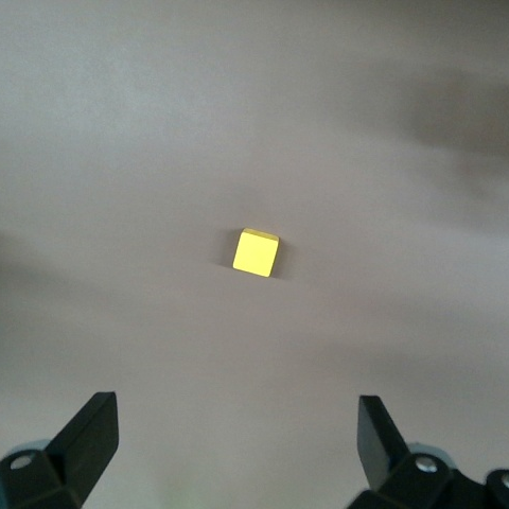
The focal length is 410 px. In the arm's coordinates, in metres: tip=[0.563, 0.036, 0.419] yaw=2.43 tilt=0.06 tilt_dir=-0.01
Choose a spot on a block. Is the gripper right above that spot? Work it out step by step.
Block: pixel (257, 253)
Where the gripper would land: (270, 257)
Gap right in the image ≈ -0.017 m
Gap up in the image ≈ 0.005 m
Image right, in the arm's axes = (cos(yaw), sin(yaw)) = (cos(2.43), sin(2.43)) = (-0.757, 0.653)
Image up, in the arm's axes = (-sin(yaw), cos(yaw)) = (-0.653, -0.757)
Move = gap right × image right + gap up × image up = -0.017 × (-0.757, 0.653) + 0.005 × (-0.653, -0.757) = (0.010, -0.015) m
New position = tip + move = (0.563, 0.036) + (0.010, -0.015) = (0.573, 0.021) m
Distance to move = √(0.010² + (-0.015)²) = 0.018 m
Lined up (within 0.02 m)? 0.018 < 0.02, so yes
